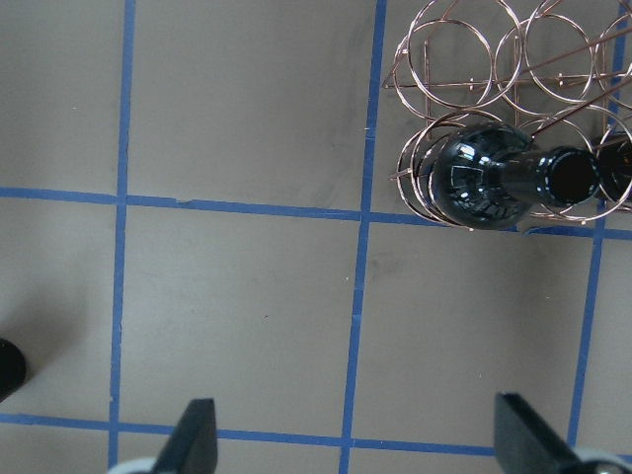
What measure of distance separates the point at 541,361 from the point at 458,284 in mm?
120

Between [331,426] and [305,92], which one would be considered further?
[331,426]

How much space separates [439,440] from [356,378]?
0.111 metres

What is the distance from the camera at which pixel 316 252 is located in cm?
46.3

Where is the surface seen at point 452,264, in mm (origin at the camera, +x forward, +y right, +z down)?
(464, 133, 31)

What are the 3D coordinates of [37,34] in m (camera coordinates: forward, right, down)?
(0.443, -0.278, -0.196)

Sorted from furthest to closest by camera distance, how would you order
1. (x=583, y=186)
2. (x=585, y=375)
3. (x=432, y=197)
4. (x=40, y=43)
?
(x=585, y=375)
(x=40, y=43)
(x=432, y=197)
(x=583, y=186)

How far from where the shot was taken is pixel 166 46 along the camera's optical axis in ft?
1.457

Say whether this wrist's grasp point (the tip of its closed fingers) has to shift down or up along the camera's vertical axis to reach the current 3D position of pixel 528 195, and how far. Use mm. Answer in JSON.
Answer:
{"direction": "up", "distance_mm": 79}

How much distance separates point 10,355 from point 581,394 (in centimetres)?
58.8

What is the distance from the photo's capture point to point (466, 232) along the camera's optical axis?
0.461m

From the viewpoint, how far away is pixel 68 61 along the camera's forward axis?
1.460 ft

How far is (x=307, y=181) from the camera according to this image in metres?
0.457

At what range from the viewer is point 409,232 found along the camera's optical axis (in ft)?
1.513

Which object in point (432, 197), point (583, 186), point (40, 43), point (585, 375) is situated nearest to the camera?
point (583, 186)

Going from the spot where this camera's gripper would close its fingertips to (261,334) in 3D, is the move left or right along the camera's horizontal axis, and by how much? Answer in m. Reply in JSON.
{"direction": "left", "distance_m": 0.073}

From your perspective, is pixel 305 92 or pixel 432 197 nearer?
pixel 432 197

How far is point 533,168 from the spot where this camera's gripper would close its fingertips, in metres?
0.141

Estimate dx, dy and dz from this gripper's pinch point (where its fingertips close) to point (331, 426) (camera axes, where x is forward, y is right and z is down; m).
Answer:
(0.320, -0.001, 0.142)

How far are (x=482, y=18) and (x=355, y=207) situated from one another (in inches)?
8.71

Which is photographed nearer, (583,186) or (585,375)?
(583,186)

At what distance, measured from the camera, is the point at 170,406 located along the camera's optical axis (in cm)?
47.8

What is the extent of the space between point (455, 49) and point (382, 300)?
25.9cm

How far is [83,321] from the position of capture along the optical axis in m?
0.470

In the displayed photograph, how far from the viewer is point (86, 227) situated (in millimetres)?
461

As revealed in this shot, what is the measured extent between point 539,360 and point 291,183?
0.315m

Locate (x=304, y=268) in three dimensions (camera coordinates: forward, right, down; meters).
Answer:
(0.464, -0.018, 0.035)
